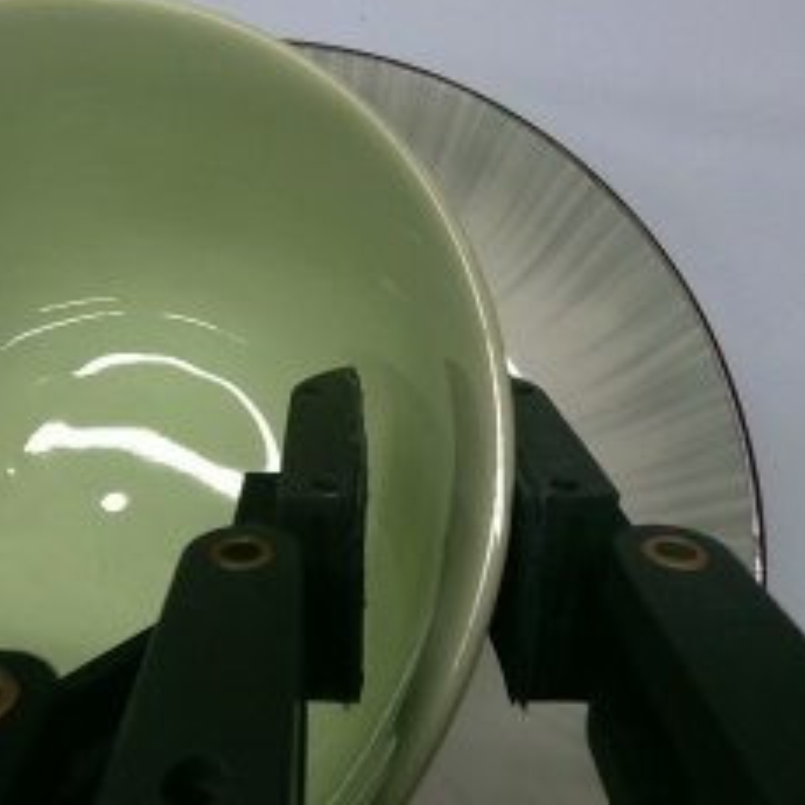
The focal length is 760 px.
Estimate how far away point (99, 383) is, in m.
0.133
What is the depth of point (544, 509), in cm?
6.9
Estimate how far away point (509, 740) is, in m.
0.118
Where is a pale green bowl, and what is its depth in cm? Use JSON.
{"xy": [5, 243], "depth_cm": 11.6}
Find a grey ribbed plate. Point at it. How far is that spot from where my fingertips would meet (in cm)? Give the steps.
Where the fingertips would meet: at (405, 428), depth ≈ 11.2 cm
Grey ribbed plate: at (610, 341), depth ≈ 13.3 cm
Forward = object depth - fingertip depth = 13.3 - 11.2 = 2.1 cm
Right of the fingertips ≈ 3.8 cm
Down from the fingertips ≈ -1.4 cm
Total distance = sqrt(forward^2 + right^2 + down^2) = sqrt(2.1^2 + 3.8^2 + (-1.4)^2) = 4.6 cm
